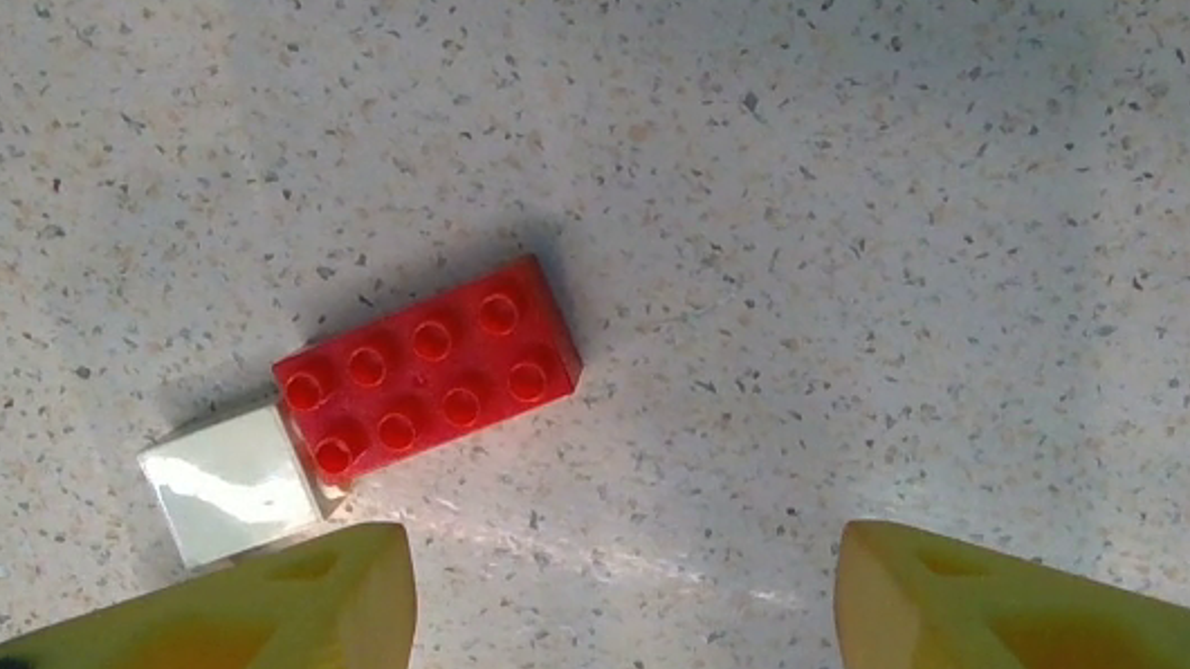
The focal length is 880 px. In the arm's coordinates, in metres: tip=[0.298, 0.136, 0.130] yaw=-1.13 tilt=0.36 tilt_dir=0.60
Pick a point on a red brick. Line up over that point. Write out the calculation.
Red brick: at (429, 373)
Where the gripper would land: (649, 334)
Error right in the picture ≈ -0.049 m
Error up in the picture ≈ -0.006 m
Picture right, in the arm's axes = (cos(yaw), sin(yaw)) = (cos(-1.13), sin(-1.13)) = (0.427, -0.904)
Picture up, in the arm's axes = (-sin(yaw), cos(yaw)) = (0.904, 0.427)
Move = error right × picture right + error up × picture up = -0.049 × (0.427, -0.904) + (-0.006) × (0.904, 0.427) = (-0.026, 0.042) m
Target = tip + move = (0.298, 0.136) + (-0.026, 0.042) = (0.272, 0.178) m
Length of the move = √((-0.026)² + 0.042²) = 0.049 m
Lined up before moving (within 0.02 m)? 0.049 ≥ 0.02, so no
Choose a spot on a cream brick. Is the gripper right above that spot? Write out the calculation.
Cream brick: at (232, 479)
Where the gripper would land: (649, 334)
Error right in the picture ≈ -0.099 m
Error up in the picture ≈ -0.033 m
Picture right, in the arm's axes = (cos(yaw), sin(yaw)) = (cos(-1.13), sin(-1.13)) = (0.427, -0.904)
Picture up, in the arm's axes = (-sin(yaw), cos(yaw)) = (0.904, 0.427)
Move = error right × picture right + error up × picture up = -0.099 × (0.427, -0.904) + (-0.033) × (0.904, 0.427) = (-0.072, 0.075) m
Target = tip + move = (0.298, 0.136) + (-0.072, 0.075) = (0.226, 0.211) m
Length of the move = √((-0.072)² + 0.075²) = 0.104 m
Lined up (within 0.02 m)? 0.104 ≥ 0.02, so no
